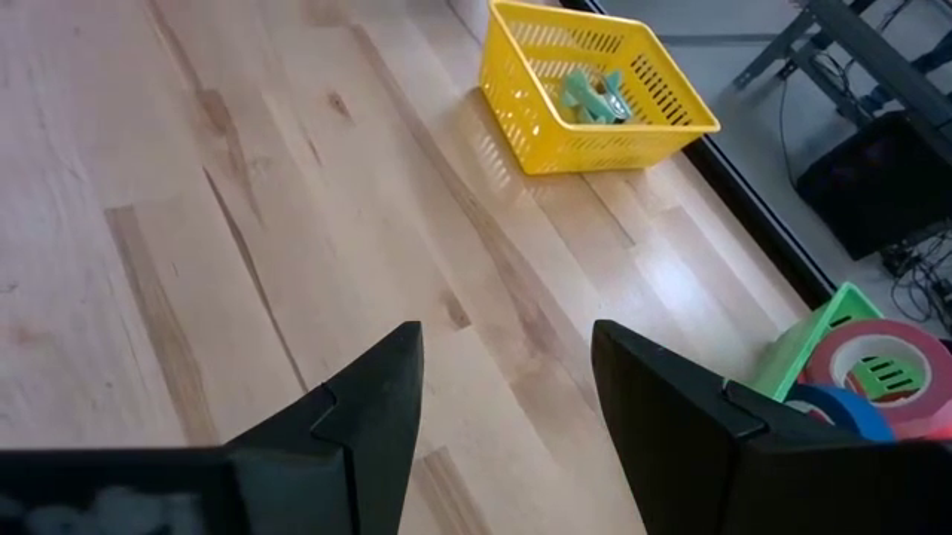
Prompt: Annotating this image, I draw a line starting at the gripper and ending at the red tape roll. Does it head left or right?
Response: Right.

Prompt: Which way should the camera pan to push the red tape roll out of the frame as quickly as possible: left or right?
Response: Left.

